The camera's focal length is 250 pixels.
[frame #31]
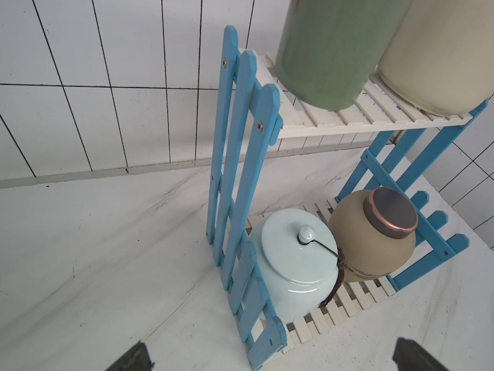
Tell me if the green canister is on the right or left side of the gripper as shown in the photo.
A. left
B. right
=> B.
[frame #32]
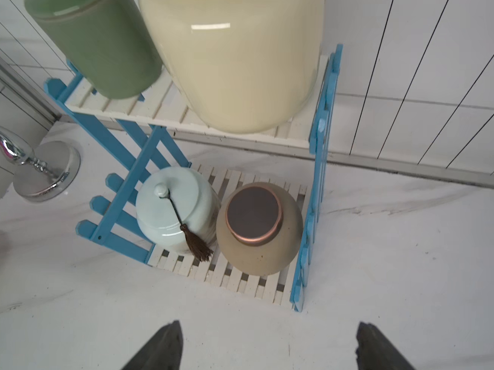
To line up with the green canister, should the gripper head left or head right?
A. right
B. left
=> B.
